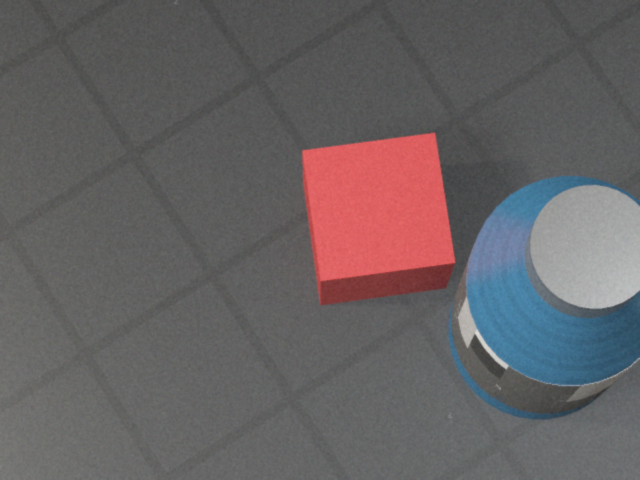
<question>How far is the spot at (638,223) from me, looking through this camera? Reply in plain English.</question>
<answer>The depth is 46.8 cm.</answer>
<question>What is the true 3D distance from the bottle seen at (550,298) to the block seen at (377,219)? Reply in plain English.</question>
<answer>roughly 9.2 cm</answer>
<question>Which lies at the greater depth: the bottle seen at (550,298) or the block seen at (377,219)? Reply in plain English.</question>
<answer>Farther: the block</answer>
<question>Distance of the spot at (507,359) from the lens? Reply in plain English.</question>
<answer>Close to 50.5 cm.</answer>
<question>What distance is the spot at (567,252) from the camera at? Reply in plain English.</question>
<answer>46.7 cm.</answer>
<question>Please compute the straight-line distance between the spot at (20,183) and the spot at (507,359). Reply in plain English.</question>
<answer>Around 17.1 cm, point to point.</answer>
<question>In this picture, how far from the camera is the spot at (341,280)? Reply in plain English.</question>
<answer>Roughly 55.2 cm from the viewpoint.</answer>
